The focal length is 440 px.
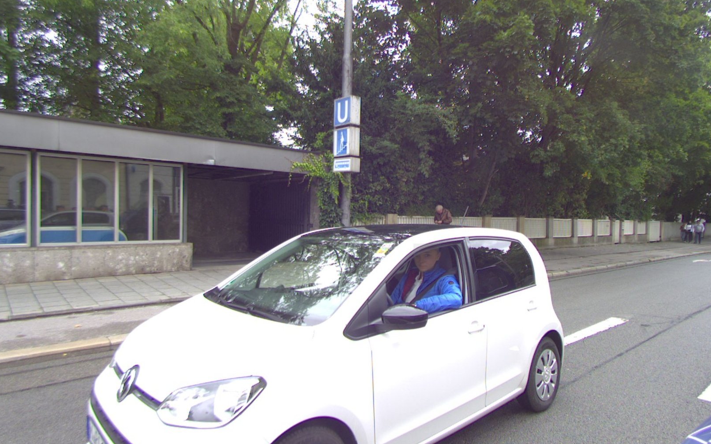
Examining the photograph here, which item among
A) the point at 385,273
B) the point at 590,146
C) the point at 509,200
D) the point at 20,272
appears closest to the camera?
the point at 385,273

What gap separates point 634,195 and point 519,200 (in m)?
15.6

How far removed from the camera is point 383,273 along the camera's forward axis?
4355 mm

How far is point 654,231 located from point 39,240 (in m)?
36.6

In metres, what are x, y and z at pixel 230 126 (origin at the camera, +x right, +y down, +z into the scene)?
(-3.96, -2.90, 13.76)

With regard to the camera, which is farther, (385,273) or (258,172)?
(258,172)

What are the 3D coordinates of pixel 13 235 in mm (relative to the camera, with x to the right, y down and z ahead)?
(-6537, 255, 8302)

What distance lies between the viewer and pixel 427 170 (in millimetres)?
14693

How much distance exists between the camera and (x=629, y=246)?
2389 centimetres

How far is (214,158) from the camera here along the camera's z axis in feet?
32.6

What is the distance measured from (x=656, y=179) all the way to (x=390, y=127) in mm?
23245

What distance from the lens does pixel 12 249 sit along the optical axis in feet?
26.1

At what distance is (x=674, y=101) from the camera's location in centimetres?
1758

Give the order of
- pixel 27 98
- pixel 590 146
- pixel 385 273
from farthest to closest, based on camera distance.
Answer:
pixel 590 146 > pixel 27 98 > pixel 385 273

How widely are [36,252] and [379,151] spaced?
888cm

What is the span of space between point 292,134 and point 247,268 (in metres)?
10.7

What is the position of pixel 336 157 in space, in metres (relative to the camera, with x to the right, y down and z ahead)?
(-0.52, -1.69, 11.78)

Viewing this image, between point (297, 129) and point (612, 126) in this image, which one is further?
point (612, 126)

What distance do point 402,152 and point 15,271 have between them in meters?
10.0

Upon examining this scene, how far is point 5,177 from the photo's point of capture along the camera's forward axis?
11011 millimetres

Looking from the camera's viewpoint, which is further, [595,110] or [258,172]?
[595,110]

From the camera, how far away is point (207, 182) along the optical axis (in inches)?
568

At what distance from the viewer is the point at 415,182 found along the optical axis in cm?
1475
